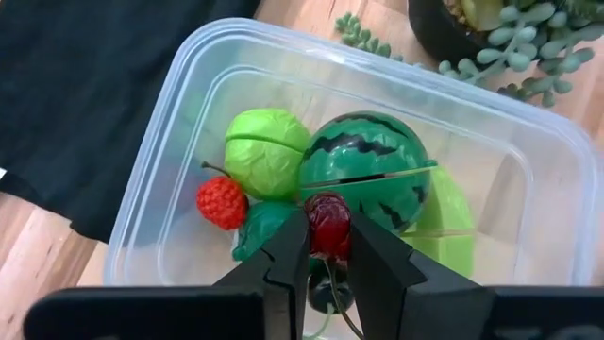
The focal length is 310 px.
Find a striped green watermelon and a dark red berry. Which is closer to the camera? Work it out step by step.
Striped green watermelon: at (365, 161), depth ≈ 12.3 cm
Dark red berry: at (326, 208), depth ≈ 9.8 cm
Compare the depths: 9.8 < 12.3
Answer: dark red berry
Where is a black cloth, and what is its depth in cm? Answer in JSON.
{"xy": [89, 48], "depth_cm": 19.0}
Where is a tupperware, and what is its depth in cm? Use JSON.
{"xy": [521, 161], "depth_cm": 14.4}
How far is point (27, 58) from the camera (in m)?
0.188
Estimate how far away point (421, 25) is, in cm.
18.5
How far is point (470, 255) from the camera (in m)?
0.161
